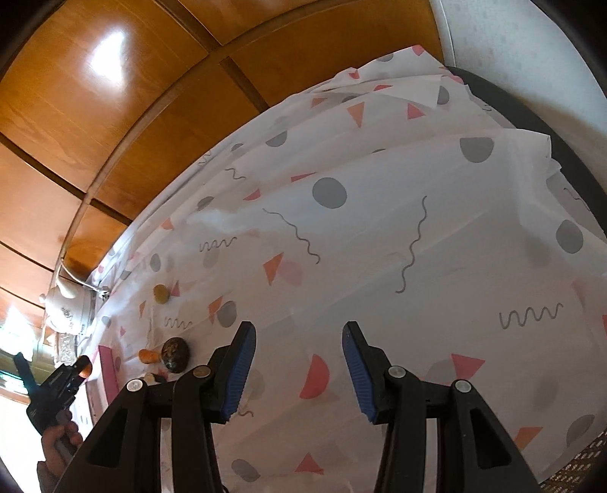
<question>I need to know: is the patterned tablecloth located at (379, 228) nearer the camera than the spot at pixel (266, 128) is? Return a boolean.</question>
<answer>True</answer>
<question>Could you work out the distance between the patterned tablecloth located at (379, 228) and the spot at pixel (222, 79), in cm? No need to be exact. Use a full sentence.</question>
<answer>The distance from the patterned tablecloth located at (379, 228) to the spot at pixel (222, 79) is 33 centimeters.</answer>
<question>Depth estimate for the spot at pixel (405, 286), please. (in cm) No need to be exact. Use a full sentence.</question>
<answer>The distance from the camera to the spot at pixel (405, 286) is 17 centimeters.</answer>
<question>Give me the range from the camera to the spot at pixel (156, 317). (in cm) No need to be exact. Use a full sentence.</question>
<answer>The z-distance from the camera to the spot at pixel (156, 317) is 31 centimeters.</answer>
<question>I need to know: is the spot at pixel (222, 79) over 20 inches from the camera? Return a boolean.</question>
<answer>False</answer>
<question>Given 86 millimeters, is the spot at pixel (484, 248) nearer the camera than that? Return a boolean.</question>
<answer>False</answer>
